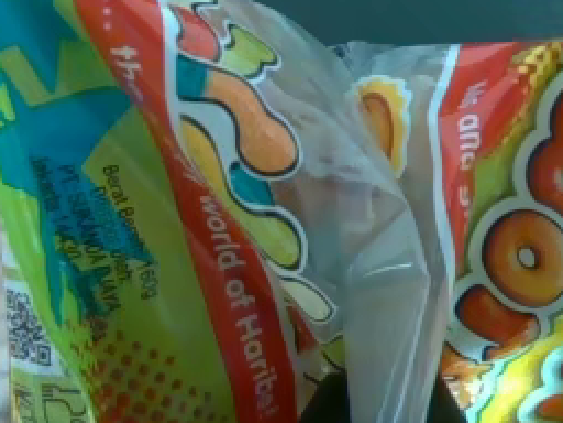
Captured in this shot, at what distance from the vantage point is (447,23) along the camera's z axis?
278 mm

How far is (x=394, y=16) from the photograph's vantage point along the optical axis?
0.276 meters

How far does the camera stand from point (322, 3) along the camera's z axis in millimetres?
274

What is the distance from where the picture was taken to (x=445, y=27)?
0.278 metres
